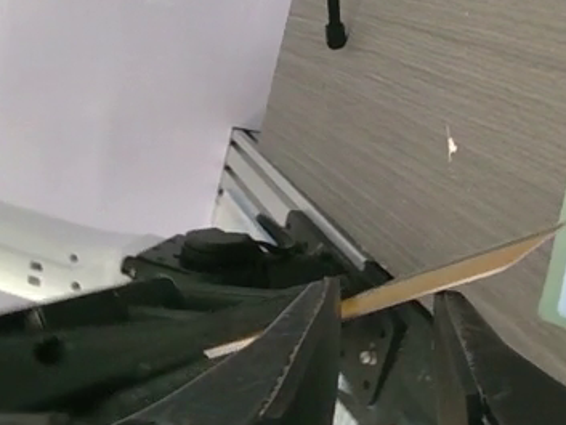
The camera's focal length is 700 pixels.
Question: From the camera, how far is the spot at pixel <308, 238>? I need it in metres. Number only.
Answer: 0.578

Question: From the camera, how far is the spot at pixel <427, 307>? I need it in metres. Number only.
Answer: 0.429

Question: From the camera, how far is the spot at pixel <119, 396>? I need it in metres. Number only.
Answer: 0.200

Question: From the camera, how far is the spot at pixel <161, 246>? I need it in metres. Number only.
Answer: 0.492

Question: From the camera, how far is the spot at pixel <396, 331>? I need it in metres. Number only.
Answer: 0.446

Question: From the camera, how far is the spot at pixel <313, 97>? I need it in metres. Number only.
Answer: 0.617

